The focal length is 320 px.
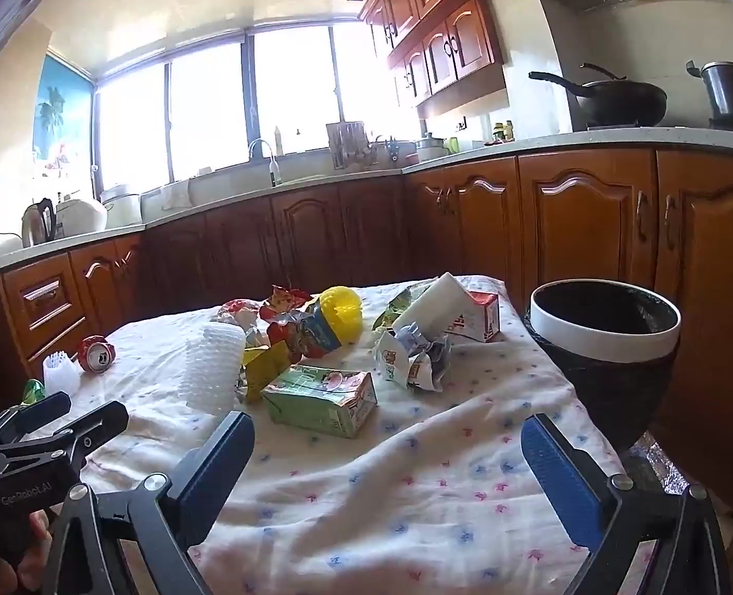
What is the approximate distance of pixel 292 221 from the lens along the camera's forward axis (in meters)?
1.594

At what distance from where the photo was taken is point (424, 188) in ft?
4.747

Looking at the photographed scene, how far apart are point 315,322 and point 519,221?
31.32 inches

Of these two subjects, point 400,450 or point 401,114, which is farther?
point 401,114

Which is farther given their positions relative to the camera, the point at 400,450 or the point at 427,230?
the point at 427,230

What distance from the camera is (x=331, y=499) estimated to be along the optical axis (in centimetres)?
17.0

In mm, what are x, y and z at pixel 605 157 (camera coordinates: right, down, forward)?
(530, -332, 523)

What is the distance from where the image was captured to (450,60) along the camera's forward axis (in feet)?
4.314

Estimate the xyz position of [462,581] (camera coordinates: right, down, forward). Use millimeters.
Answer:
(46, 140, 106)

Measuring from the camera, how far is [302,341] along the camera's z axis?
35.6 centimetres

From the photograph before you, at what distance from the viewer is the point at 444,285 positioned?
0.910 ft

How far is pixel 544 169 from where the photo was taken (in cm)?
73.0

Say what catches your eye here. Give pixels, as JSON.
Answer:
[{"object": "trash bin", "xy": [605, 328]}]

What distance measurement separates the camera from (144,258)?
139.4 centimetres

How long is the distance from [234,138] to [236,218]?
2.903 ft

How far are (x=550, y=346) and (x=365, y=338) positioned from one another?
0.713 ft

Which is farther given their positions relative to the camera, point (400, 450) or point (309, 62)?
point (309, 62)

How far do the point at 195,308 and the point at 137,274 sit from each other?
39.5cm
